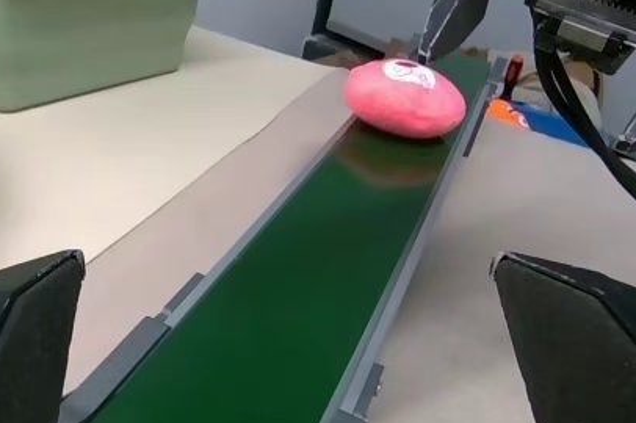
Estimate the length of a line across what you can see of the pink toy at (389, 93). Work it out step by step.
Physical span ≈ 9.2 cm
Endpoints: (349, 77), (461, 121)
Apparent span = √((461 - 349)² + (121 - 77)²) = 120 px
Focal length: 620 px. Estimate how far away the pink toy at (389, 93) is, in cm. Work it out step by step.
Depth = focal length × physical span / apparent span = 620 × 9.2 / 120 = 47.5 cm
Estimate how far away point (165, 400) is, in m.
0.245
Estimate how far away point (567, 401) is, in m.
0.081
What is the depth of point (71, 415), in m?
0.227
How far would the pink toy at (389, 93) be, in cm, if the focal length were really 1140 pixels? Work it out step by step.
Depth = focal length × physical span / apparent span = 1140 × 9.2 / 120 = 87.4 cm
